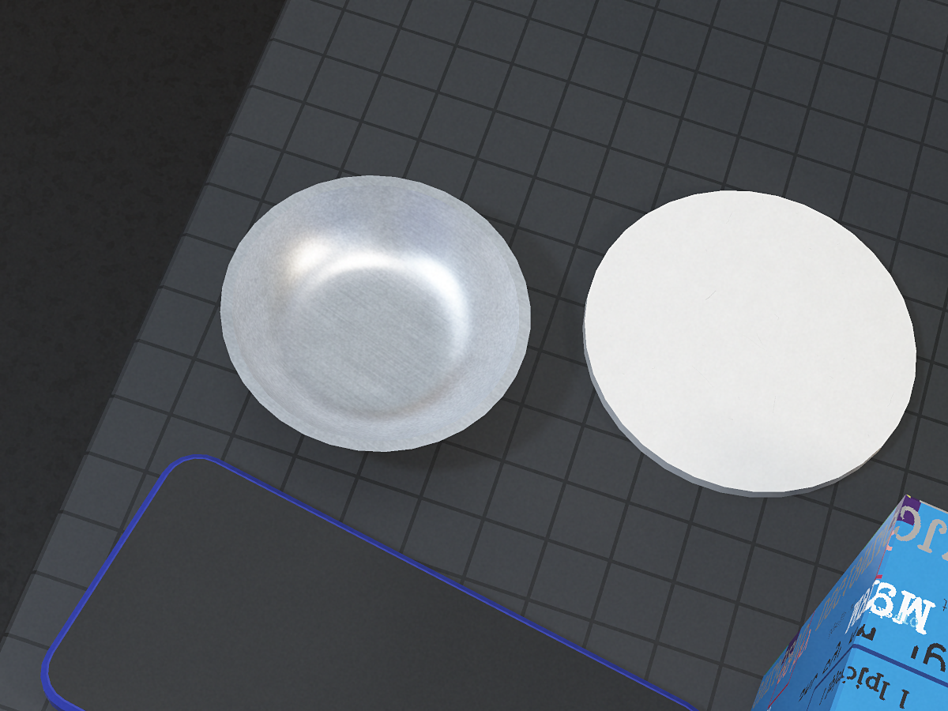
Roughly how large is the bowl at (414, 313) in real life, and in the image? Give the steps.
True size ≈ 8.0 cm
Endpoints: (220, 313), (529, 313)
Size in the image = 529 - 220 = 309 px
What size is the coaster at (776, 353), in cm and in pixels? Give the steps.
True size ≈ 9.2 cm
Endpoints: (589, 291), (909, 397)
Size in the image = √((909 - 589)² + (397 - 291)²) = 337 px
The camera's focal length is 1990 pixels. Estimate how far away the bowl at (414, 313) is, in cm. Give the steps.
Distance = focal length · true size / size in the image = 1990 · 8.0 / 309 = 51.5 cm
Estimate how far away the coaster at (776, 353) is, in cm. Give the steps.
Distance = focal length · true size / size in the image = 1990 · 9.2 / 337 = 54.3 cm
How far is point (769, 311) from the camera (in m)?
0.549
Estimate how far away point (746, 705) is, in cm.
50.3
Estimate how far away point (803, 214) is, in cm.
56.4
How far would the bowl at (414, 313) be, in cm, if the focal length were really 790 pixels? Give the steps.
Distance = focal length · true size / size in the image = 790 · 8.0 / 309 = 20.5 cm
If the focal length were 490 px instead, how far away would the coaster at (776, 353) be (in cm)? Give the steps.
Distance = focal length · true size / size in the image = 490 · 9.2 / 337 = 13.4 cm
